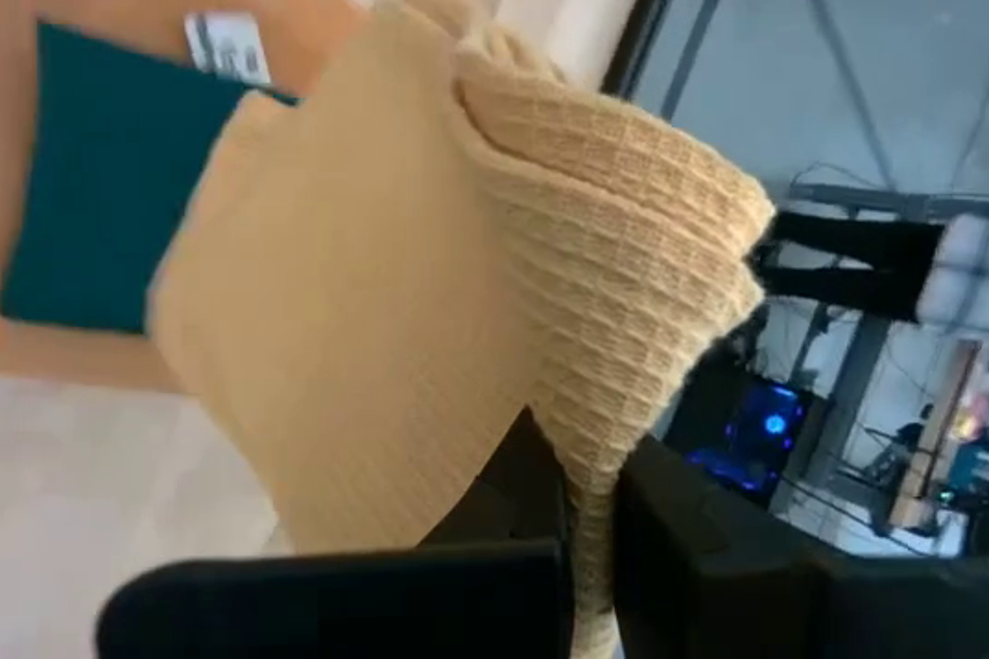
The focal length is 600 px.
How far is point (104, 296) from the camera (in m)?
0.27
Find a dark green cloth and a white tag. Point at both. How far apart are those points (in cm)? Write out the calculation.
Dark green cloth: pixel (137, 111), depth ≈ 26.3 cm
White tag: pixel (222, 32), depth ≈ 28.0 cm
Offset across the image ≈ 5.3 cm
Depth offset = 28.0 - 26.3 = 1.7 cm
Distance = sqrt(offset across the image^2 + depth offset^2) = sqrt(5.3^2 + 1.7^2) = 5.6 cm
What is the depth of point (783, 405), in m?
2.33
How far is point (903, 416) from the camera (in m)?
2.58
